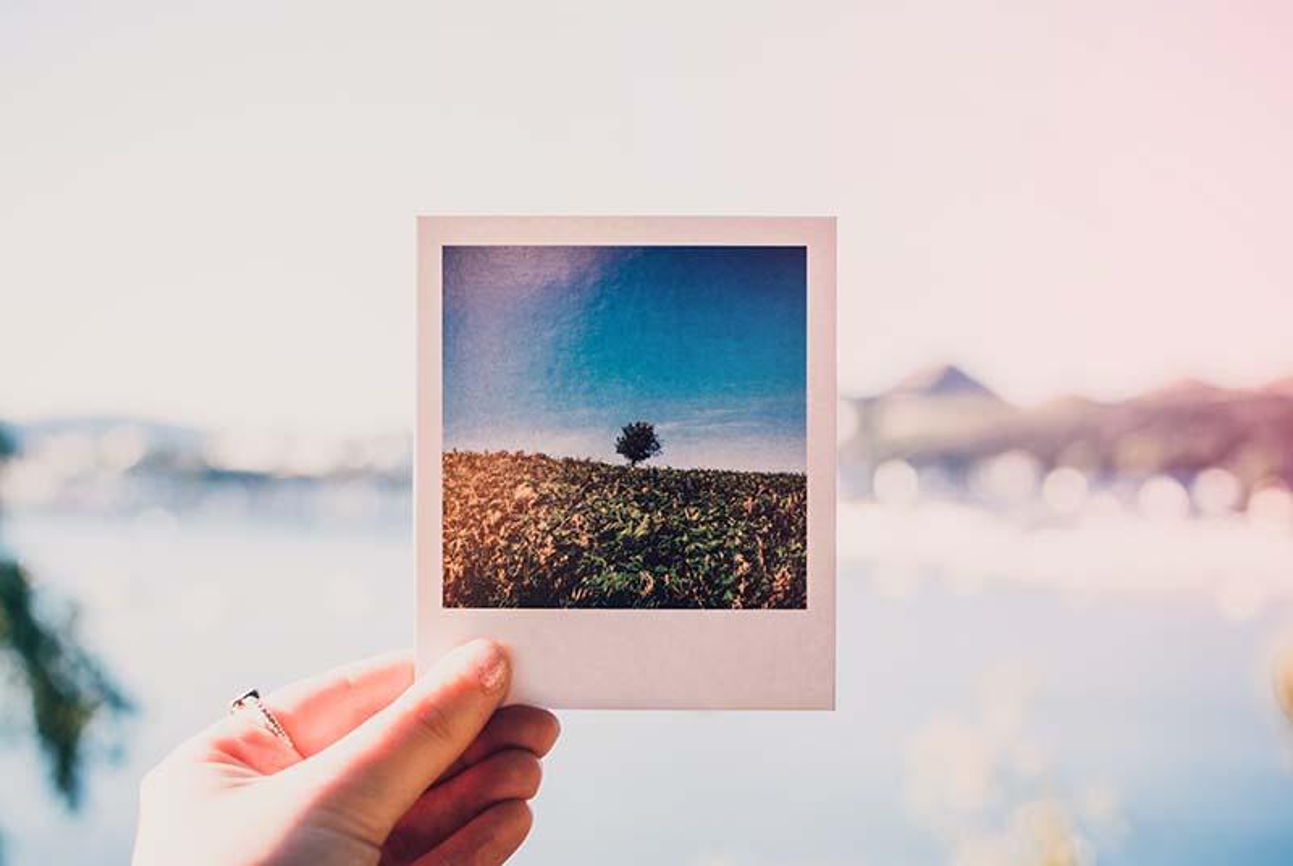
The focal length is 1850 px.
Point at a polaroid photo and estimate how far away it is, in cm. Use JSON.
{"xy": [627, 454], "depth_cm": 40.0}
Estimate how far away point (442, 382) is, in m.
0.398
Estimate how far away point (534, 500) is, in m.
0.397
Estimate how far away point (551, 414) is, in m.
0.400
